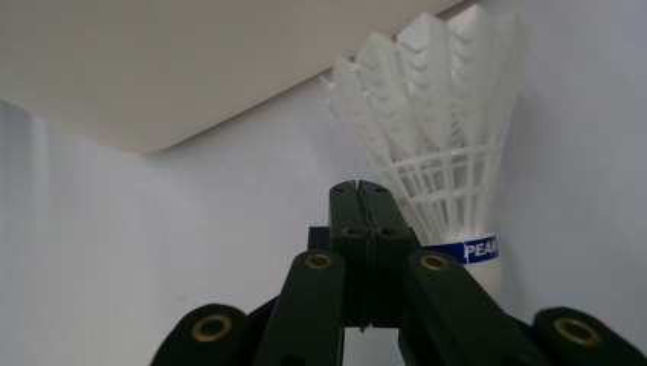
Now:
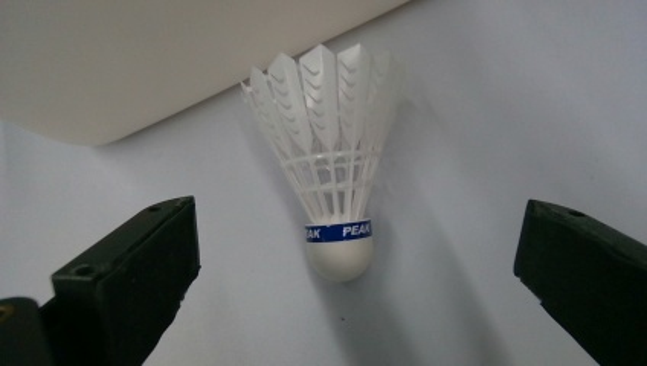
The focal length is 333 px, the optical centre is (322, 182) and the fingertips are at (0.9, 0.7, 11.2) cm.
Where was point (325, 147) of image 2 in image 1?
[435, 145]
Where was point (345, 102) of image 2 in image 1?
[460, 84]
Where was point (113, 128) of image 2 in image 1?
[170, 132]
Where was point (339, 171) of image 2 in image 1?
[454, 175]
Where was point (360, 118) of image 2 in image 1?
[481, 102]
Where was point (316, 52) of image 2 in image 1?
[419, 23]
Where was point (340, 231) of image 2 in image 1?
[461, 251]
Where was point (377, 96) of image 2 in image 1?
[500, 72]
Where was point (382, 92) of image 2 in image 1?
[506, 66]
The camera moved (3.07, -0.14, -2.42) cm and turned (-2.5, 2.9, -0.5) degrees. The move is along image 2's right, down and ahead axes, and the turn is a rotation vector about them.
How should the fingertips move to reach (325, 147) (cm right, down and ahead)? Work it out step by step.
Same point in image 1: (435, 145)
Lens distortion: small
Without the rotation = (435, 145) rotated by (2.5, -2.9, 0.5) degrees = (417, 132)
Parallax in x = 417 - 325 = 92 px
Pixels from centre = 417 - 322 = 95 px
Depth = (focal length * move right - pixels from centre * move ahead) / parallax = (333 * 3.07 - 95 * (-2.42)) / 92 = (1022.31 - (-229.9)) / 92 = 1252.21 / 92 = 13.6 cm
Right of the camera = (x - centre x) * depth / focal length = (325 - 322) * 13.6 / 333 = 0.1 cm
Down from the camera = (y - centre y) * depth / focal length = (147 - 182) * 13.6 / 333 = -1.4 cm
From the fingertips = (right, down, depth) - fingertips = (0.1, -1.4, 13.6) - (0.9, 0.7, 11.2) = (-0.8, -2.1, 2.4) cm
Between the fingers? no
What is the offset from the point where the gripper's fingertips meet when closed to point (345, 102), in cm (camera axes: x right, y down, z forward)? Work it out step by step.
Same point in image 1: (460, 84)
Lens distortion: small
Without the rotation = (460, 84) rotated by (2.5, -2.9, 0.5) degrees = (443, 71)
Parallax in x = 443 - 345 = 98 px
Pixels from centre = 443 - 322 = 121 px
Depth = (focal length * move right - pixels from centre * move ahead) / parallax = (333 * 3.07 - 121 * (-2.42)) / 98 = (1022.31 - (-292.82)) / 98 = 1315.13 / 98 = 13.4 cm
Right of the camera = (x - centre x) * depth / focal length = (345 - 322) * 13.4 / 333 = 0.9 cm
Down from the camera = (y - centre y) * depth / focal length = (102 - 182) * 13.4 / 333 = -3.2 cm
From the fingertips = (right, down, depth) - fingertips = (0.9, -3.2, 13.4) - (0.9, 0.7, 11.2) = (0.0, -3.9, 2.2) cm
Between the fingers? no
